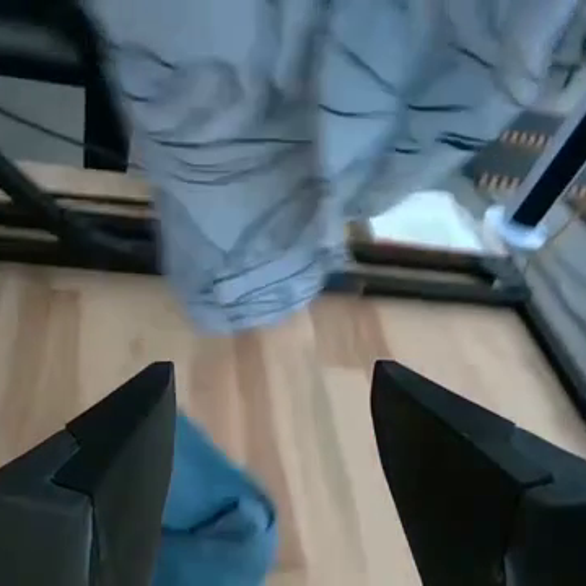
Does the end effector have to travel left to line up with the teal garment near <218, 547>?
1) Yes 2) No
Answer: 1
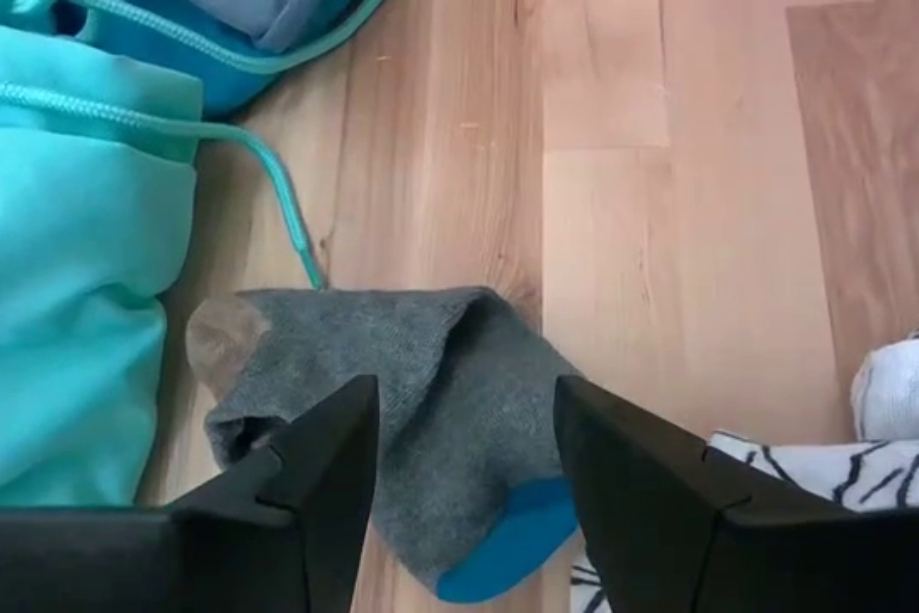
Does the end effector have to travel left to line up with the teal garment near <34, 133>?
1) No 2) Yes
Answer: 2
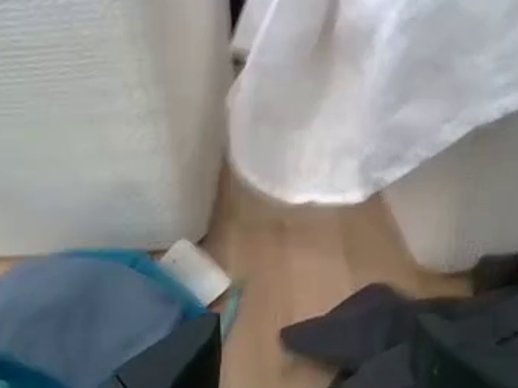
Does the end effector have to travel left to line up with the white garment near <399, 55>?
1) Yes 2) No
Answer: 2
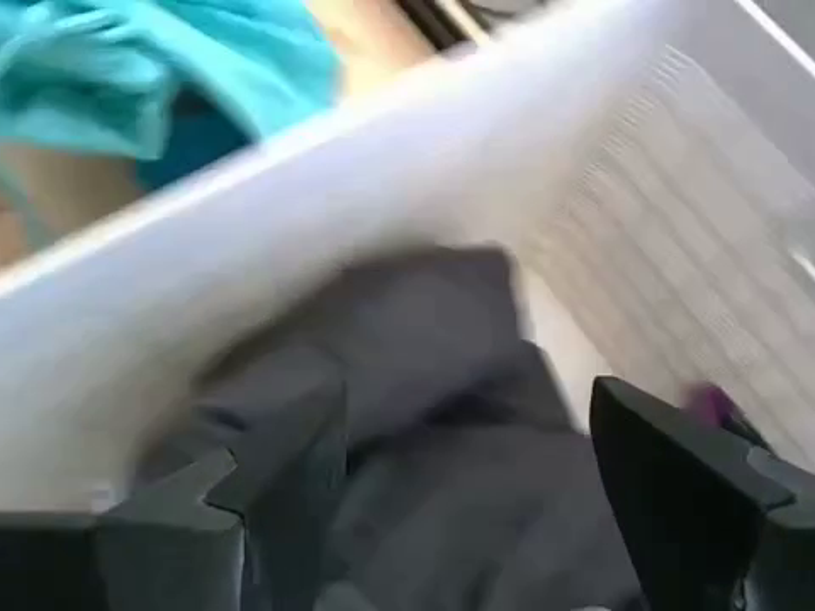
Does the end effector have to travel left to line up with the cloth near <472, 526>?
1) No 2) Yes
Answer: 1
